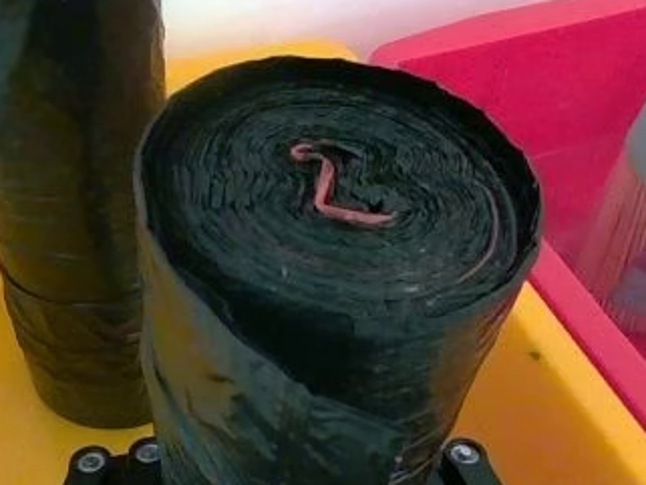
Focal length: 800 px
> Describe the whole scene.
A roll of dark plastic, which looks like garbage bags, stands upright in the foreground with a reddish strip bent across its top. Another dark roll stands to its left on a yellow surface. Behind them on the right is a bright pinkish-red plastic object, and black gripper parts show at the bottom edge.
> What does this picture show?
It shows two upright rolls of dark plastic on a yellow surface, with a bright pinkish-red object behind them.
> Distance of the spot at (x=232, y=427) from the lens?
It's roughly 9.3 cm from the lens.
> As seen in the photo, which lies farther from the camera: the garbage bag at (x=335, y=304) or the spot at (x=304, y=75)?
That's the spot at (x=304, y=75).
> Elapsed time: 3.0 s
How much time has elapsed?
3.0 seconds
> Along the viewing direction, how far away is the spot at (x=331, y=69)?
Approximately 11.3 cm.
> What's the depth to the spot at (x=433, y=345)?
Depth: 8.6 cm.
